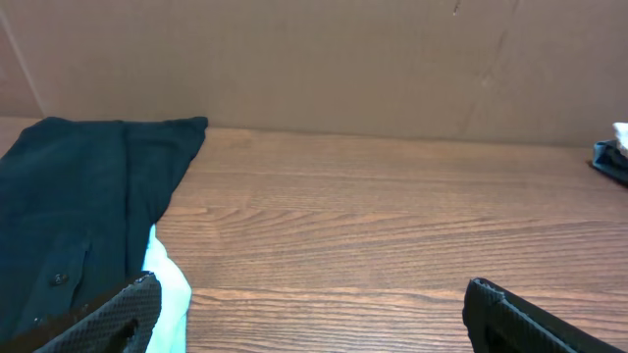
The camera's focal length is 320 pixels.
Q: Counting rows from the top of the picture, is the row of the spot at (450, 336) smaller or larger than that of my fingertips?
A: larger
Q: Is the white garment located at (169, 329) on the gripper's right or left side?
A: left
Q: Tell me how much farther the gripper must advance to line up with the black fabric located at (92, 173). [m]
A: 0.282 m
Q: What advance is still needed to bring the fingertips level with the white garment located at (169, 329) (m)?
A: 0.097 m
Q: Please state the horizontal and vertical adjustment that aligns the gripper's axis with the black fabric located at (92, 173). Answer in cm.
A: 27.5 cm to the left, 9.5 cm down
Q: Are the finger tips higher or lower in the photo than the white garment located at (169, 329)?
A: higher
